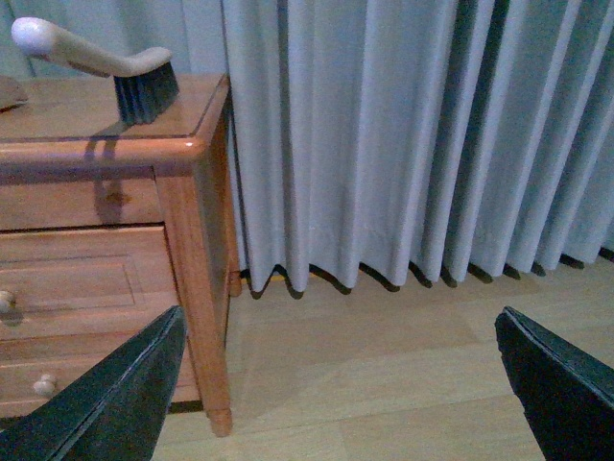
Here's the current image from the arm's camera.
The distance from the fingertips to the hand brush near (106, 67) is 373 mm.
